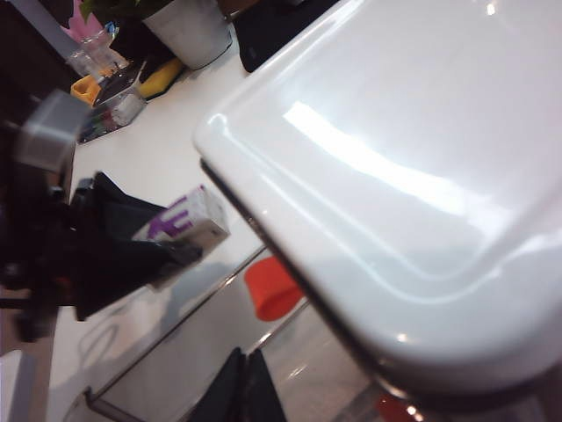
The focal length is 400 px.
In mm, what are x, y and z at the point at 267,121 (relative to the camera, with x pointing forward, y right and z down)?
(125, -6, -28)

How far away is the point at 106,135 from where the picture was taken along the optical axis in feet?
2.92

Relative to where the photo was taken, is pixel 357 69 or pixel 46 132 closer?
pixel 357 69

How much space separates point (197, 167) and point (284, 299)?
0.44m

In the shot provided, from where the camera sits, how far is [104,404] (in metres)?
0.31

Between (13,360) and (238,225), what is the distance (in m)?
0.30

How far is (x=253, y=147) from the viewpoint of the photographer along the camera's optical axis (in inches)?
4.69

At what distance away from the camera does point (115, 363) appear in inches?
13.32

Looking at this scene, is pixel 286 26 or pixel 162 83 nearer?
pixel 286 26

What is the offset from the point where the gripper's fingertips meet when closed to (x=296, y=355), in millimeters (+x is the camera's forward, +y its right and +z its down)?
(158, 15, 55)

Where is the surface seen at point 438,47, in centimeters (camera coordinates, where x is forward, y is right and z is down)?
(10.6, 4.0, -4.3)

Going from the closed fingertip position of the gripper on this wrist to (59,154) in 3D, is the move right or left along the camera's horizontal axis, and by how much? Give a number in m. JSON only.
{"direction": "left", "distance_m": 0.121}

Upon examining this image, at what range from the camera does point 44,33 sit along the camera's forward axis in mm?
2002

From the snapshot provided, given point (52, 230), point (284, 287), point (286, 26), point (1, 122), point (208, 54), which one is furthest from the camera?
point (208, 54)

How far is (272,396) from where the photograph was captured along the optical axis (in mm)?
80

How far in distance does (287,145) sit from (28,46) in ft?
8.07

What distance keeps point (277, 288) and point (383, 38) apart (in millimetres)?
82

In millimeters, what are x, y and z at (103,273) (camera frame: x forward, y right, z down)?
(263, -120, 42)

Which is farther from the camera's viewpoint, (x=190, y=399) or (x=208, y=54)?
(x=208, y=54)

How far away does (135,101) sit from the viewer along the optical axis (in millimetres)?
883

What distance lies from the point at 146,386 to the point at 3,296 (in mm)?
122

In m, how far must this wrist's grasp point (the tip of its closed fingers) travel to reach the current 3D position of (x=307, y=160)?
0.05

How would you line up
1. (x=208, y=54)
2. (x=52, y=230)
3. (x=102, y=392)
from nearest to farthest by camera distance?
(x=52, y=230)
(x=102, y=392)
(x=208, y=54)

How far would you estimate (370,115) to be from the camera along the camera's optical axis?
10.0cm

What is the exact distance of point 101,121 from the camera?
891 mm

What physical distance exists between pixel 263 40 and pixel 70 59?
0.97m

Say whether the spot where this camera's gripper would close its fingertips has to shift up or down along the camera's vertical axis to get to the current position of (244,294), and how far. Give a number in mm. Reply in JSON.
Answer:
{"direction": "down", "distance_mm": 30}
